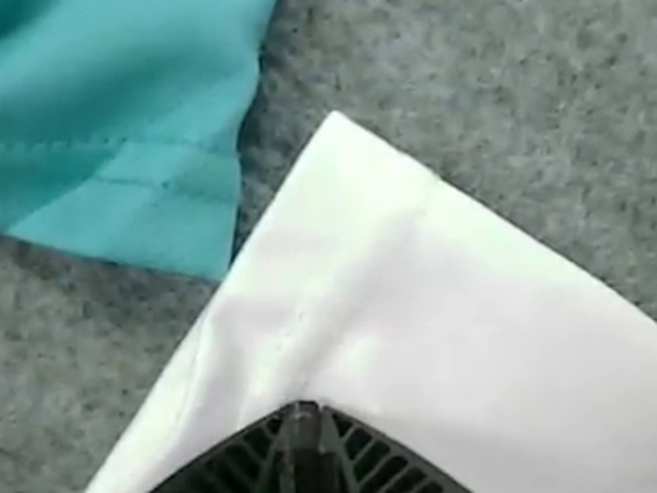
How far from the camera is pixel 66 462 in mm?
123

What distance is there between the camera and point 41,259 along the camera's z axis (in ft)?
0.407

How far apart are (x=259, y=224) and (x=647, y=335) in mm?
62

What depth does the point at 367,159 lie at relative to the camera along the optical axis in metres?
0.124

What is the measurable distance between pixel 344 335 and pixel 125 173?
0.129ft

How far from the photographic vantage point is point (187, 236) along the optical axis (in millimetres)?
111

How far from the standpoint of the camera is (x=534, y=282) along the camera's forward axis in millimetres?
122

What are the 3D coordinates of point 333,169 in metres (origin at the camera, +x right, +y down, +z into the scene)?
(0.001, -0.012, 0.123)

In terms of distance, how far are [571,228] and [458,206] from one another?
0.020 metres

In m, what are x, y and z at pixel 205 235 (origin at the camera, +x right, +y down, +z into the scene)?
(-0.017, -0.002, 0.112)

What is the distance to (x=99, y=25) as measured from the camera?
0.349 feet

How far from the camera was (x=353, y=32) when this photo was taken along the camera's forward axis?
12.8cm

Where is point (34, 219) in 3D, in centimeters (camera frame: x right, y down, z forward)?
(-4.1, -0.4, 11.4)

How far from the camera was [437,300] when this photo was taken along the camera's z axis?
0.122m

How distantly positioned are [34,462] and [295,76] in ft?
0.235

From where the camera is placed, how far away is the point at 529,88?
0.421 feet

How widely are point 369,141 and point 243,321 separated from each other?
0.034m

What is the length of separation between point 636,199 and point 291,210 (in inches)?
2.19
